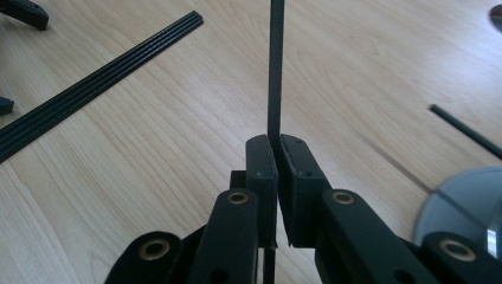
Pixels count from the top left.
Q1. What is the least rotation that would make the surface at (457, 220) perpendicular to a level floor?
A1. approx. 89 deg

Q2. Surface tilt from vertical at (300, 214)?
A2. approx. 60 deg

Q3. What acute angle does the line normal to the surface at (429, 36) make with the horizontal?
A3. approx. 90 deg

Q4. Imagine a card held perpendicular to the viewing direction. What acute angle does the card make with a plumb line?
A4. approx. 67 deg

